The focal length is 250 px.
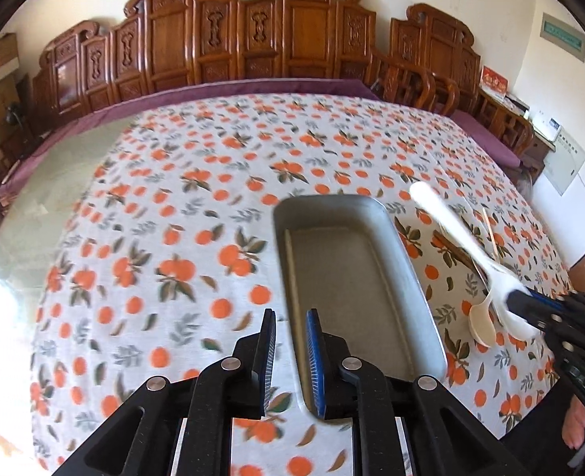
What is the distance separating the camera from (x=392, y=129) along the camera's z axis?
0.52 metres

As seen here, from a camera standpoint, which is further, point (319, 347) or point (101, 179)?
point (101, 179)

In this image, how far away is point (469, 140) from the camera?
0.58 meters

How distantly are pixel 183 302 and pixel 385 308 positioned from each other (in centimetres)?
21.1

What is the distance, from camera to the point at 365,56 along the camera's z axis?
1020 millimetres

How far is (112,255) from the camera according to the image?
0.842 ft

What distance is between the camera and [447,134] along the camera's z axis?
564 mm

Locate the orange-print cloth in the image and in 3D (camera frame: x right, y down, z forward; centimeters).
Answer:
(172,243), at (-14.5, 0.5, 27.4)

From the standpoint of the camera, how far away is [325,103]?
570 millimetres

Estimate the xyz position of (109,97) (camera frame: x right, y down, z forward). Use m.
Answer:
(-1.025, -0.820, 0.930)

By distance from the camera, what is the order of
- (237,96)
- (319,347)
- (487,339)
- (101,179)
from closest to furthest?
(319,347) → (487,339) → (101,179) → (237,96)

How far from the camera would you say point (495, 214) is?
1.198 ft

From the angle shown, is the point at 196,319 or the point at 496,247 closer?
the point at 196,319

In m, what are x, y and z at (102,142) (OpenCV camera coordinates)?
(-0.476, -0.253, 0.449)

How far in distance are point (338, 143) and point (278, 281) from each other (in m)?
0.31

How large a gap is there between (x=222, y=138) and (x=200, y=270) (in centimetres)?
28.7

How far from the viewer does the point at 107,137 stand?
46.4cm

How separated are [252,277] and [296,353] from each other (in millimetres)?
92
